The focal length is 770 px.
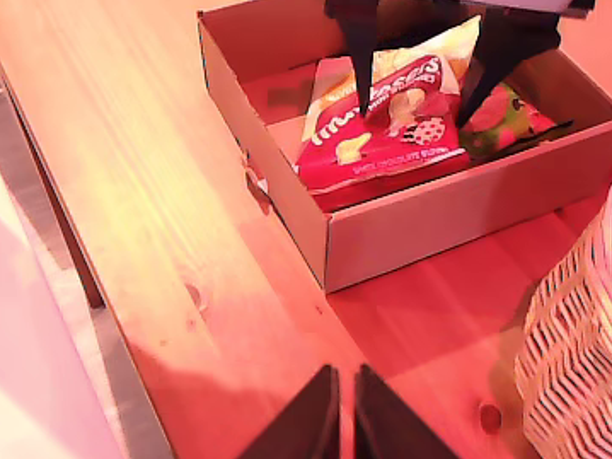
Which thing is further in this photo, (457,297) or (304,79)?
(304,79)

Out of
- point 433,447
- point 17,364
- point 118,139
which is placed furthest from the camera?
point 118,139

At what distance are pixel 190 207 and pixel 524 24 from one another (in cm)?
22.7

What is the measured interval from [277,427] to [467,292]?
1.178 ft

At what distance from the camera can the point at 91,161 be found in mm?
511

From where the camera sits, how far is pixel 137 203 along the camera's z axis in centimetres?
48.8

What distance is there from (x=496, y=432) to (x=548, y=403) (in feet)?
0.209

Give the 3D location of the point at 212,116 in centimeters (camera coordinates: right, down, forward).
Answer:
(-6.5, -7.8, 53.8)

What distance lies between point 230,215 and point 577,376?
24.0 cm

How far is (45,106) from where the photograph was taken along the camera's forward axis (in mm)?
542

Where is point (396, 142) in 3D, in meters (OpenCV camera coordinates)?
(0.055, -0.053, 0.464)

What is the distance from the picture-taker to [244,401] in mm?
407

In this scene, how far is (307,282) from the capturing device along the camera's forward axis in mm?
454

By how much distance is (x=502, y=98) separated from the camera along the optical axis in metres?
0.503

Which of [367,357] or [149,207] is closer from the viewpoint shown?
[367,357]

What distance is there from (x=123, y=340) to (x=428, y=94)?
234 millimetres

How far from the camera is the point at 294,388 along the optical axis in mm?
411

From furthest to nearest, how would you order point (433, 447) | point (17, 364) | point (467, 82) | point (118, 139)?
point (118, 139) → point (467, 82) → point (17, 364) → point (433, 447)

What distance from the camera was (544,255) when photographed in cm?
46.9

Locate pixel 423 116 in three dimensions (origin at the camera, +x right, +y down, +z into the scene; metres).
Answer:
(0.072, -0.069, 0.470)

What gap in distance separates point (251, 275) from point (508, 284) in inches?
6.02

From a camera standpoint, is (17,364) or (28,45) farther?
(28,45)

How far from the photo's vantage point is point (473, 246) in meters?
0.472
